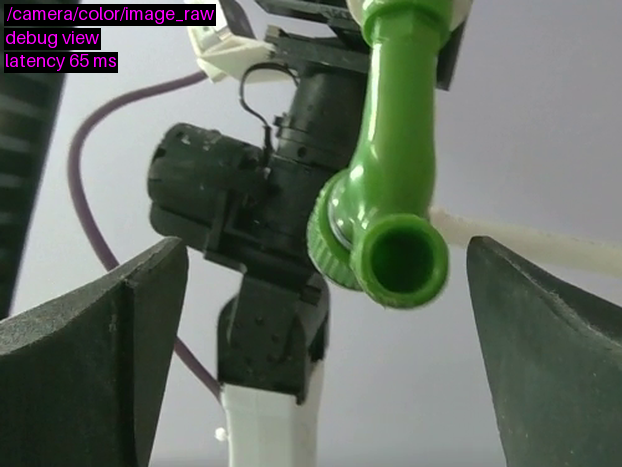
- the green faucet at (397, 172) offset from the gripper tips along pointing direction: 0.8 cm.
